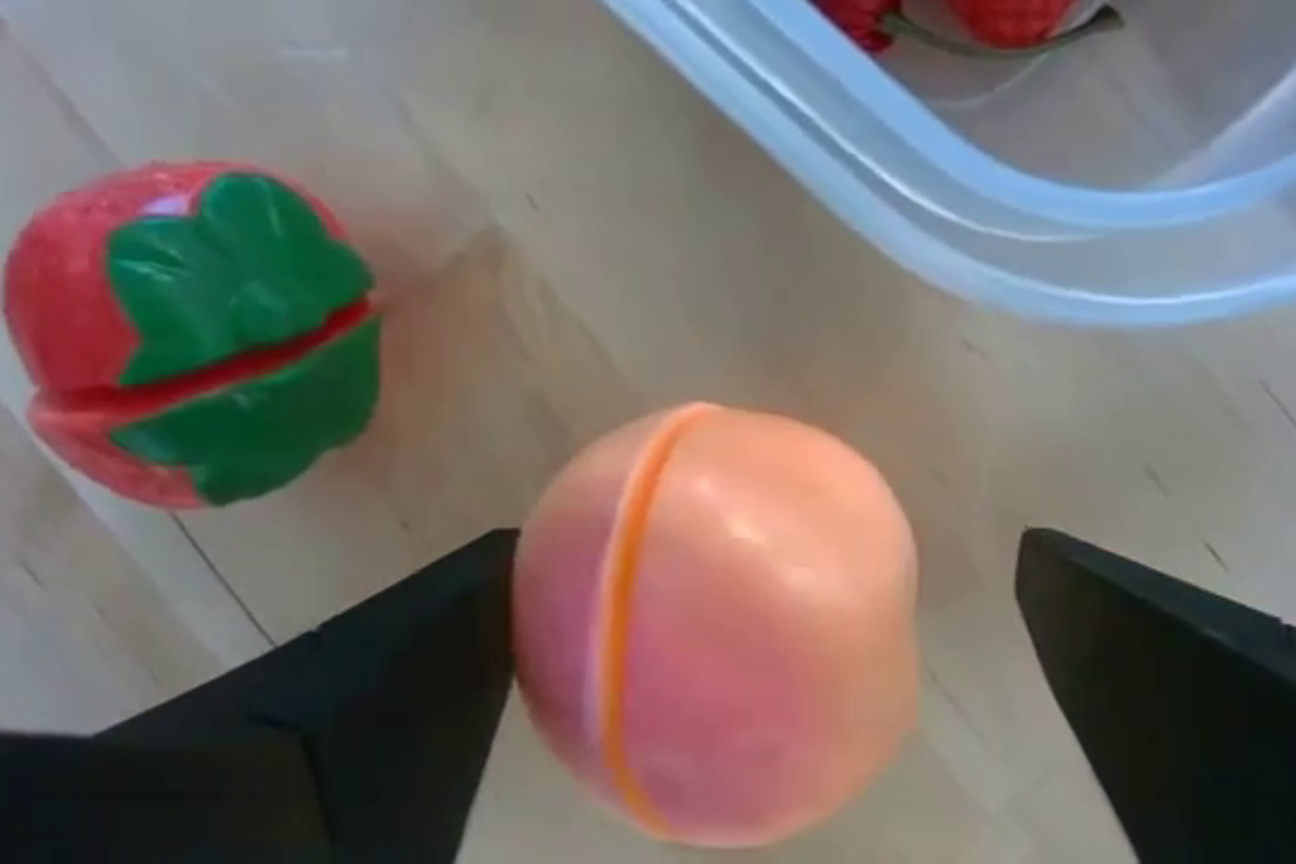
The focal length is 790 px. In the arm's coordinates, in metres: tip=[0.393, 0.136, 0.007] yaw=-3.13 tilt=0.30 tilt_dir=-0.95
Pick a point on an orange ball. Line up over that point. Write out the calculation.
Orange ball: at (716, 596)
Going straight down, the gripper lands at: (795, 561)
Error right in the picture ≈ -0.006 m
Error up in the picture ≈ 0.003 m
Picture right, in the arm's axes = (cos(yaw), sin(yaw)) = (cos(-3.13), sin(-3.13)) = (-1.000, -0.012)
Picture up, in the arm's axes = (-sin(yaw), cos(yaw)) = (0.012, -1.000)
Move = error right × picture right + error up × picture up = -0.006 × (-1.000, -0.012) + 0.003 × (0.012, -1.000) = (0.006, -0.003) m
Goal = tip + move = (0.393, 0.136) + (0.006, -0.003) = (0.399, 0.133) m
Distance to move = √(0.006² + (-0.003)²) = 0.007 m
Already lined up (within 0.02 m)? 0.007 < 0.02, so yes
